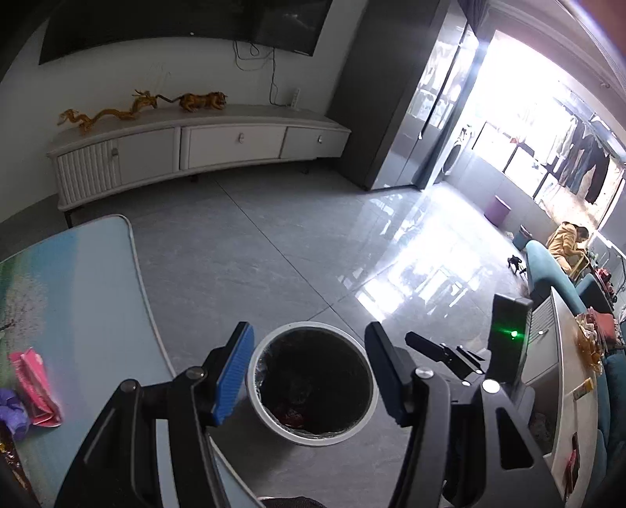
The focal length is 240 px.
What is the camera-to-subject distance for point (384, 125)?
138.8 cm

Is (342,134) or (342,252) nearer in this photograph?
(342,252)

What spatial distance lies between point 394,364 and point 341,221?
4.157 feet

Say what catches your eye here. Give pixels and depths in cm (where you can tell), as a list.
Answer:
- crumpled purple scrap (12,410)
- white round bin (313,438): 31.8 cm
- table (78,281)
- pink wrapper (35,375)

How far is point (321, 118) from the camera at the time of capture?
4.722 feet

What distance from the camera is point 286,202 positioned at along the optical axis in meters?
1.286

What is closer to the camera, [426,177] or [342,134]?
[342,134]

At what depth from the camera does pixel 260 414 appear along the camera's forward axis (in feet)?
1.070

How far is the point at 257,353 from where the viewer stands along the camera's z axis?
403 millimetres

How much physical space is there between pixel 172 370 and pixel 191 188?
3.896 ft

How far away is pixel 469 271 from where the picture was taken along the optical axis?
4.704 feet

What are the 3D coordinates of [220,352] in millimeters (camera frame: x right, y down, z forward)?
(-36, 36, 88)

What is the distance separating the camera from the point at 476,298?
48.48 inches

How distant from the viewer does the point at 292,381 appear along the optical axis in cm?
54.9

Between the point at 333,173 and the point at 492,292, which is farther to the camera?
the point at 333,173

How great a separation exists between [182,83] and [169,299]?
3.537 feet

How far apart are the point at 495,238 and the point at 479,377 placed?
10.009 feet

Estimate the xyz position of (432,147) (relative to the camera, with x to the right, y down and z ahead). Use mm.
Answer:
(1188, -1124, 1902)
